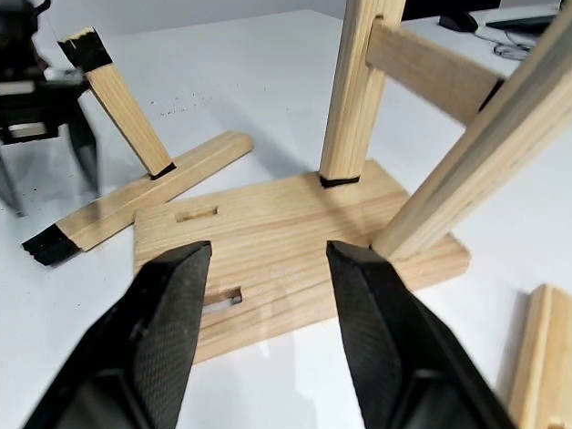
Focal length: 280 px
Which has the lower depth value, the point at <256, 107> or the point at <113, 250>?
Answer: the point at <113, 250>
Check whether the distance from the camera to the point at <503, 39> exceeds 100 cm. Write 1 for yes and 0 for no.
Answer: 0
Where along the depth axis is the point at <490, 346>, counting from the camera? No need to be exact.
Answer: roughly 17 cm
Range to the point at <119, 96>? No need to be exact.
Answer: roughly 22 cm
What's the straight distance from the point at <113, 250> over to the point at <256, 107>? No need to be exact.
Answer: roughly 28 cm
